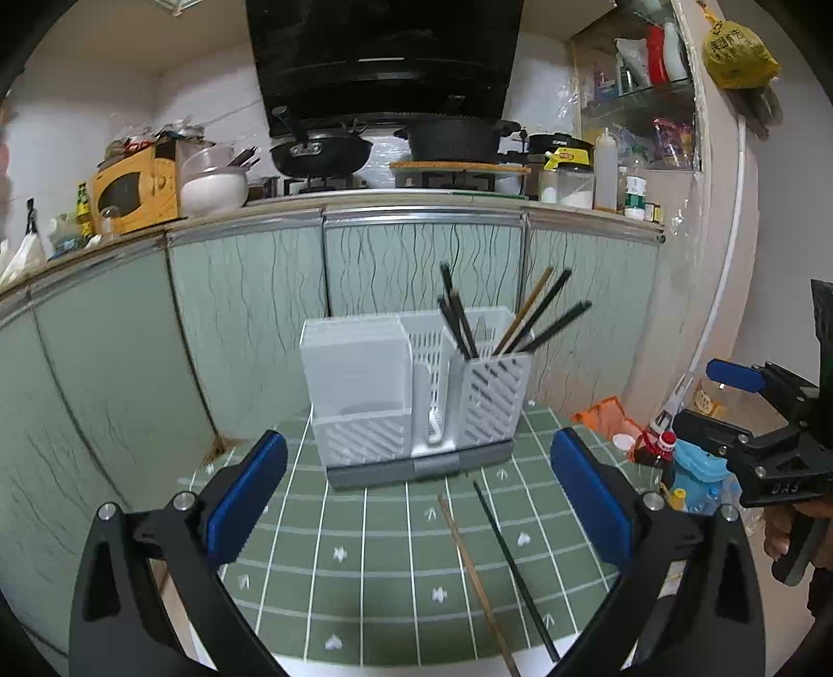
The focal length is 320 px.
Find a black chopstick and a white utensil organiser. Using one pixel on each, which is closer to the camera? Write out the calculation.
Black chopstick: pixel (510, 560), depth ≈ 26.1 cm
White utensil organiser: pixel (394, 391), depth ≈ 32.3 cm
Depths: 26.1 < 32.3
Answer: black chopstick
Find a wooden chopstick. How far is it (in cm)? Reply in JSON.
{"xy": [446, 513], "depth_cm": 32.4}
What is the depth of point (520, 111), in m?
0.992
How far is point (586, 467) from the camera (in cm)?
8.3
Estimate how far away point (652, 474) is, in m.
0.372
